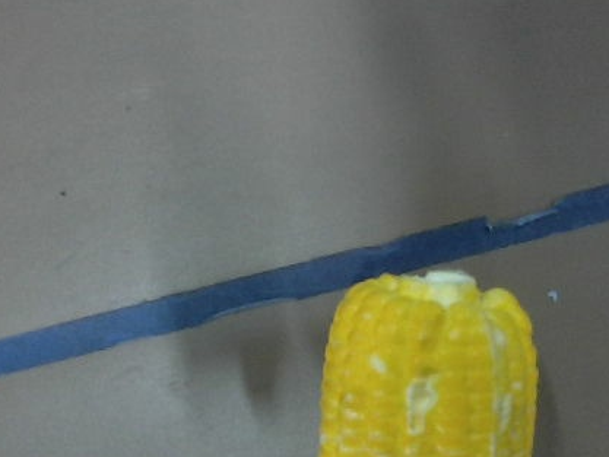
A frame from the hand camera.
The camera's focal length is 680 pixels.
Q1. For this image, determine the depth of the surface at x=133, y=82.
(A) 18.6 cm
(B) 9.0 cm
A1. (A) 18.6 cm

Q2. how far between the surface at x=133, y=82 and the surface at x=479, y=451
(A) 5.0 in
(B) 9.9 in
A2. (A) 5.0 in

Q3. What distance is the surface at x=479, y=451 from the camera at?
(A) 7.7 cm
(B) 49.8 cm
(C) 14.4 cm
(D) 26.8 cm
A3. (C) 14.4 cm

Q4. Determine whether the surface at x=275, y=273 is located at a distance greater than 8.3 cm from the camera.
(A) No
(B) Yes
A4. (B) Yes

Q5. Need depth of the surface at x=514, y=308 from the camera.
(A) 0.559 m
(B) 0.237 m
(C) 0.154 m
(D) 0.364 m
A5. (C) 0.154 m

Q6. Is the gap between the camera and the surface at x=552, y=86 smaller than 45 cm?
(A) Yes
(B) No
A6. (A) Yes

